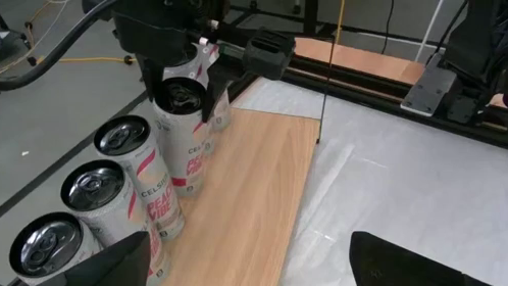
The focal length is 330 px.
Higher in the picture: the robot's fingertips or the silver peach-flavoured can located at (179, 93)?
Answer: The silver peach-flavoured can located at (179, 93)
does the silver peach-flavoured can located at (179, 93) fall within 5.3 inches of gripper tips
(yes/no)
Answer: No
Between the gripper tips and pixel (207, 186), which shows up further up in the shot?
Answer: Pixel (207, 186)
